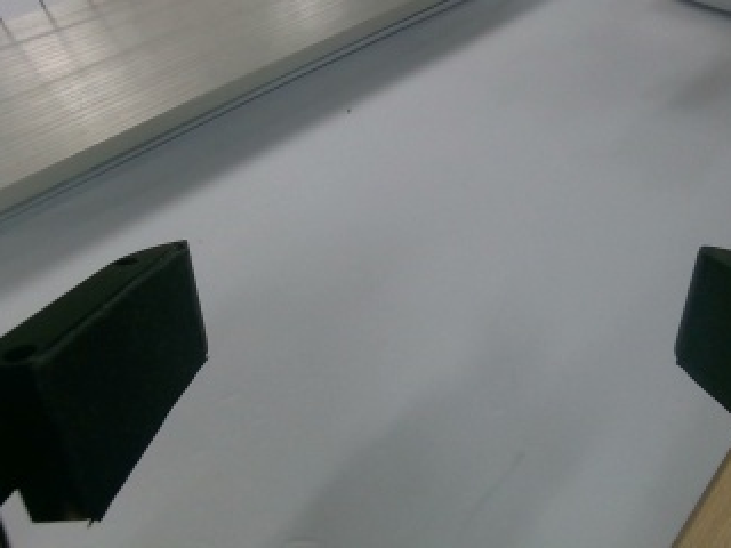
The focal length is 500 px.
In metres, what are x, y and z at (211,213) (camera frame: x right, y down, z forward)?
(-0.066, -0.026, 0.220)

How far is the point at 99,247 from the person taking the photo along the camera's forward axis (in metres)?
0.21

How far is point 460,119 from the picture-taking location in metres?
0.25

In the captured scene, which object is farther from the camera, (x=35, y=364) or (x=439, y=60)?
(x=439, y=60)

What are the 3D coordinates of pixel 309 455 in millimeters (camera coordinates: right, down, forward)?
(-17, 55, 152)

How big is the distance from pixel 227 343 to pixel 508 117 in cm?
17.9

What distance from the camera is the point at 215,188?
0.23m

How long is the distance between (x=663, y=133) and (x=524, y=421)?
0.585ft

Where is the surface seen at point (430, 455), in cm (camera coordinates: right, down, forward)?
(2.0, 5.5, 14.9)

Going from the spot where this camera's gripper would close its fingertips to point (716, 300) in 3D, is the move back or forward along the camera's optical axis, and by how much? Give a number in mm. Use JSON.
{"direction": "back", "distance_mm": 31}

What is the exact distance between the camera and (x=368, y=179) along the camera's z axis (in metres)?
0.23

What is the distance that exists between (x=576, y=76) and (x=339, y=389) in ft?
0.74

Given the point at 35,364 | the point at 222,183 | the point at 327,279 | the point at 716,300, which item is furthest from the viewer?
the point at 222,183

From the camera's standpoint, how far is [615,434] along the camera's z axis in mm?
149

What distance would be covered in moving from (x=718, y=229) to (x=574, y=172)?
6.5 cm

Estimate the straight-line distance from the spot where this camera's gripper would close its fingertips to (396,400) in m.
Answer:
0.06

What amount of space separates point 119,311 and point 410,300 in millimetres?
123

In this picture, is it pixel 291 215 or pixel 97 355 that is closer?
pixel 97 355

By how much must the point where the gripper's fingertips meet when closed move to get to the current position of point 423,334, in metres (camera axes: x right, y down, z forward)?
(0.001, 0.015, 0.064)

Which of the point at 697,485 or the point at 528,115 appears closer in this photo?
the point at 697,485

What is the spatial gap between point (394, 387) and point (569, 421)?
2.26 inches

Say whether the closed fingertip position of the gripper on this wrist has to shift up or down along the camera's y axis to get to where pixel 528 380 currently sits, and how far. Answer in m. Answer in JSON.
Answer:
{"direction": "down", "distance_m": 0.029}

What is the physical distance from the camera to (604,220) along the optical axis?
0.674 ft

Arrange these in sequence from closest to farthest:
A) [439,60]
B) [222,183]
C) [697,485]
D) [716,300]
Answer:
[716,300], [697,485], [222,183], [439,60]

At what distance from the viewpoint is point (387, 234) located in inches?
8.14

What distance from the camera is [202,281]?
196mm

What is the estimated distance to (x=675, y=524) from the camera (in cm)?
13.2
